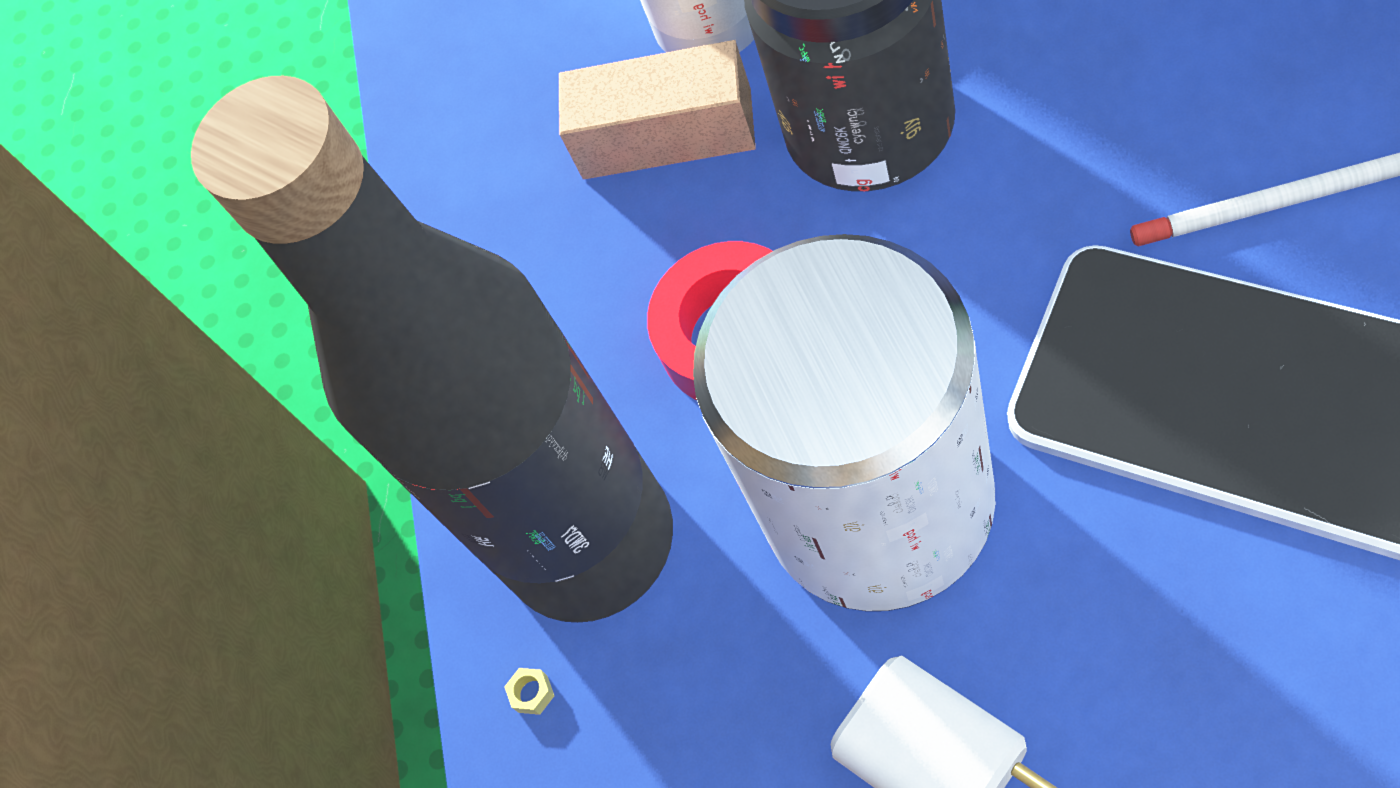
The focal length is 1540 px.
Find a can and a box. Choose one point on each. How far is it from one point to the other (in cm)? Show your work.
Can: pixel (852, 417), depth ≈ 38.8 cm
Box: pixel (656, 110), depth ≈ 54.5 cm
Offset across the image ≈ 11.9 cm
Depth offset = 54.5 − 38.8 = 15.7 cm
Distance = √(offset across the image² + depth offset²) = √(11.9² + 15.7²) = 19.7 cm
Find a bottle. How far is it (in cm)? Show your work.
Position in the image: (441, 361)
Edges: (347, 431), (513, 265)
Size in pixels = √((513 − 347)² + (431 − 265)²) = 235 px
Actual size ≈ 5.8 cm
Distance from the camera = focal length × actual size / size in pixels = 1540 × 5.8 / 235 = 38.0 cm
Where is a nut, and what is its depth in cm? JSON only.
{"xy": [521, 682], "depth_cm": 49.2}
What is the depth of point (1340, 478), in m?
0.457
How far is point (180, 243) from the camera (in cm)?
140.1
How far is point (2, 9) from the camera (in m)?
1.592
